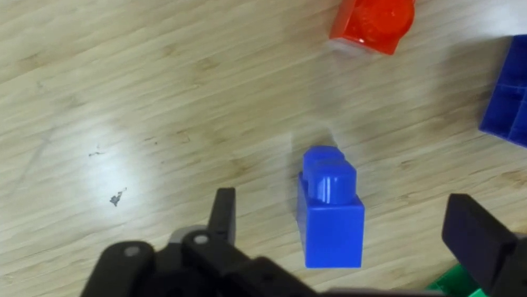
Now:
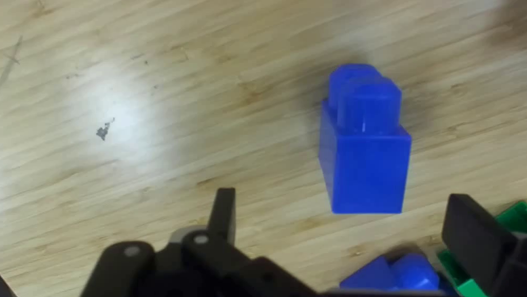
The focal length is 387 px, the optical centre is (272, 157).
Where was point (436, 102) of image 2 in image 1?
[390, 175]
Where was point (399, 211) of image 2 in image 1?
[359, 266]
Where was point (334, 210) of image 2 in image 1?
[307, 264]
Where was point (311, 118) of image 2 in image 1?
[290, 187]
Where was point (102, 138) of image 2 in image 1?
[115, 204]
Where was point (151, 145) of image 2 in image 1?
[155, 210]
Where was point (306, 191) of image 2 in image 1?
[287, 249]
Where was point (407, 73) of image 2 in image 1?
[365, 152]
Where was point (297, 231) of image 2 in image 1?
hidden
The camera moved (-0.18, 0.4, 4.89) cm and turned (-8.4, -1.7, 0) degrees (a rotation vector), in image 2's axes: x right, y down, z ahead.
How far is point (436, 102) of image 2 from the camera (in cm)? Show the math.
Same point in image 1: (390, 175)
Lens distortion: small
Without the rotation = (390, 175) rotated by (8.4, 1.7, 0) degrees = (403, 118)
Shift in x = 403 - 436 = -33 px
Pixels from centre = 403 - 272 = 131 px
Depth = (focal length * move right - pixels from centre * move ahead) / shift = (387 * (-0.18) - 131 * 4.89) / (-33) = (-69.66 - 640.59) / (-33) = -710.25 / (-33) = 21.5 cm
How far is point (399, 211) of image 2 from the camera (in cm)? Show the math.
Same point in image 1: (359, 266)
Lens distortion: small
Without the rotation = (359, 266) rotated by (8.4, 1.7, 0) degrees = (368, 207)
Shift in x = 368 - 399 = -31 px
Pixels from centre = 368 - 272 = 96 px
Depth = (focal length * move right - pixels from centre * move ahead) / shift = (387 * (-0.18) - 96 * 4.89) / (-31) = (-69.66 - 469.44) / (-31) = -539.1 / (-31) = 17.4 cm
